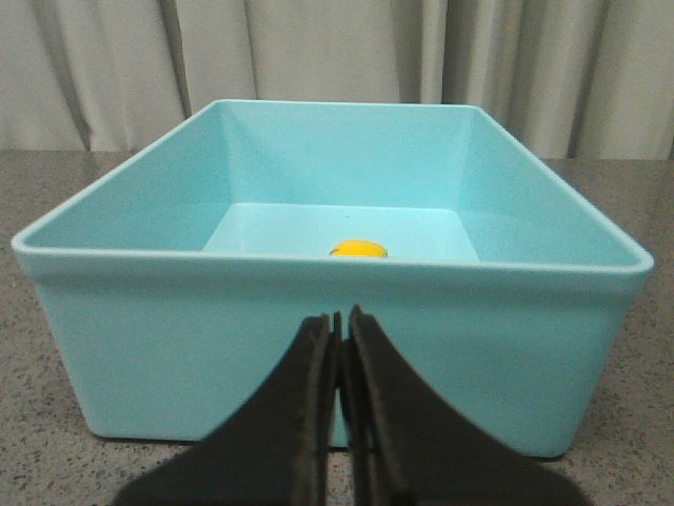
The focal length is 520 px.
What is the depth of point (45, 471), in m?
0.220
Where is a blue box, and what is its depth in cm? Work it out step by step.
Location: (179, 273)
Edges: (20, 259), (640, 287)
Apparent size = sqrt((640 - 20)^2 + (287 - 259)^2) = 621 px
Real size ≈ 22.1 cm
Distance from the camera = focal length * real size / apparent size = 520 * 22.1 / 621 = 18.5 cm
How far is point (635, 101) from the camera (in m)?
0.666
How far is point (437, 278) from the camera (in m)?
0.184
